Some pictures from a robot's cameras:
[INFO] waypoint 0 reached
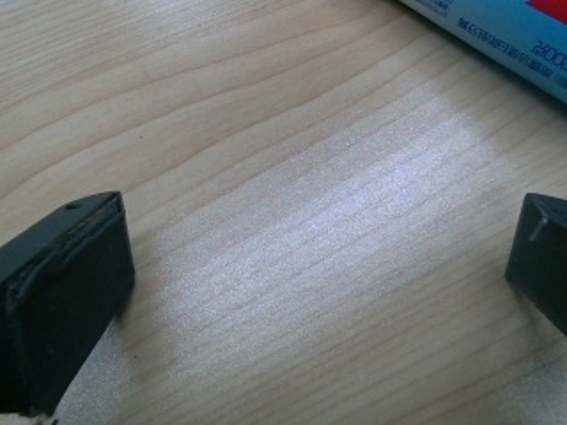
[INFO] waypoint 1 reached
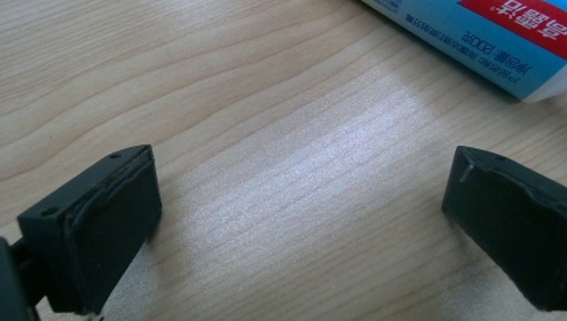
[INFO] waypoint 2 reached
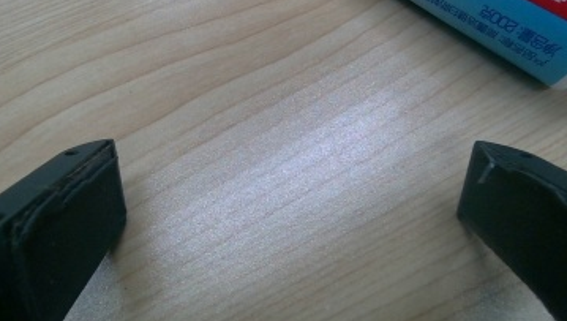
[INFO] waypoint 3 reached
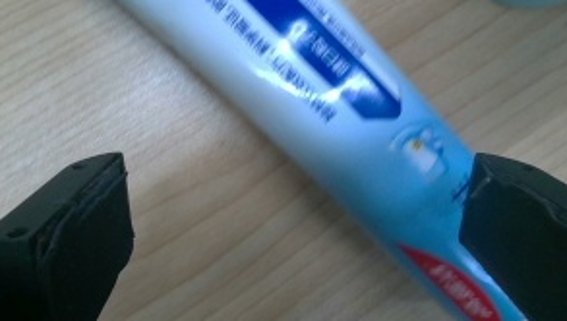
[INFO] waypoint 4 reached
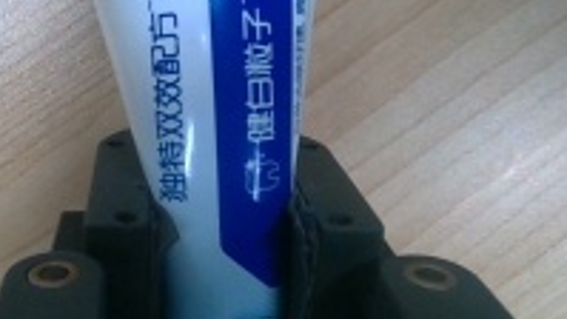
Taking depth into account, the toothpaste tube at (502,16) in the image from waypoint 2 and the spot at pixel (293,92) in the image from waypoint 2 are 2.6 inches apart.
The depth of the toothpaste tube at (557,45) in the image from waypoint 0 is 3.9 inches.
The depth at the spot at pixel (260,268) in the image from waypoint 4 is 3.4 inches.
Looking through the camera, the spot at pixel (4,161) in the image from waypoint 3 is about 5.0 inches away.
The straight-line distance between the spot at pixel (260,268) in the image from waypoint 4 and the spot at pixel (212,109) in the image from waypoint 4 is 0.9 inches.
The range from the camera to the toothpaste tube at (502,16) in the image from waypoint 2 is 4.1 inches.
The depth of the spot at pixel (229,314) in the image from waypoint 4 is 3.4 inches.
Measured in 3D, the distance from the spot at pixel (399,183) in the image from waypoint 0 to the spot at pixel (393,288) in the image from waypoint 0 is 1.2 inches.
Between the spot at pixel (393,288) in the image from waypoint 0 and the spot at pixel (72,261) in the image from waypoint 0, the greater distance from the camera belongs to the spot at pixel (393,288) in the image from waypoint 0.
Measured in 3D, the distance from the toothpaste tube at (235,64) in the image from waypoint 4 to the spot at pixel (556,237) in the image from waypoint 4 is 4.3 inches.
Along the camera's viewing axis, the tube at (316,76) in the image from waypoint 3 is 4.4 inches out.
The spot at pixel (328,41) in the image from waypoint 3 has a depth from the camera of 4.4 inches.
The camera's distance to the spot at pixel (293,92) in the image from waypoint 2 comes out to 4.4 inches.
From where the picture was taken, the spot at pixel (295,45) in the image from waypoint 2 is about 4.7 inches away.
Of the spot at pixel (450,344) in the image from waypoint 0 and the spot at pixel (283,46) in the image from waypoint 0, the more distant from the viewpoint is the spot at pixel (283,46) in the image from waypoint 0.
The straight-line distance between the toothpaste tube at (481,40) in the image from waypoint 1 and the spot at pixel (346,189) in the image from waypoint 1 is 2.8 inches.
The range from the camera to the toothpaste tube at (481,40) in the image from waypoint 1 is 4.0 inches.
